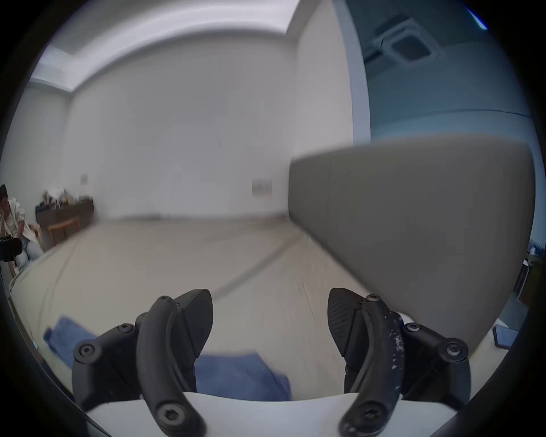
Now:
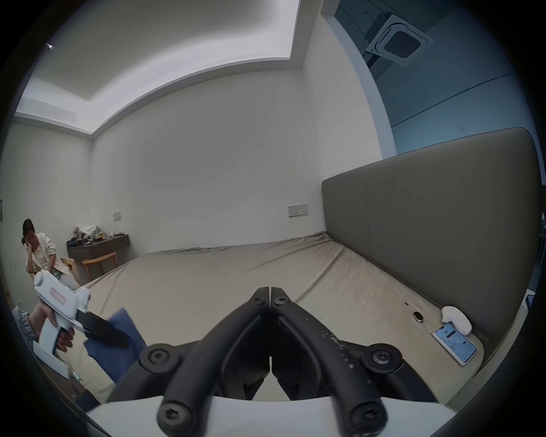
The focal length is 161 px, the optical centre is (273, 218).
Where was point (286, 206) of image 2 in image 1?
[250, 182]
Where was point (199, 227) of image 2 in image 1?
[160, 195]
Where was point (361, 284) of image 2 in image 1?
[309, 272]
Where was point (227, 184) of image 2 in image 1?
[194, 153]
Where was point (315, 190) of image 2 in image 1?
[282, 168]
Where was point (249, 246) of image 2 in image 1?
[208, 220]
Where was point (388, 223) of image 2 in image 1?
[347, 213]
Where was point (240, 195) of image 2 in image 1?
[205, 166]
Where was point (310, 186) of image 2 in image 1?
[278, 166]
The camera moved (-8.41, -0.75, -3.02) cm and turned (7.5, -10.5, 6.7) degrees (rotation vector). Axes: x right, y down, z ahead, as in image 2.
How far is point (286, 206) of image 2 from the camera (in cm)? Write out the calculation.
In image 1: (250, 182)
Lens distortion: small
With the camera's turn undone = (250, 182) rotated by (-7.5, 10.5, -6.7) degrees = (277, 205)
Parallax in x = 277 - 286 = -9 px, too small to triangulate
Estimated depth ~ 148.3 cm
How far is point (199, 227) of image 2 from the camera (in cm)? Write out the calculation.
In image 1: (160, 195)
Lens distortion: too large to triangulate
Estimated depth ~ 147.7 cm
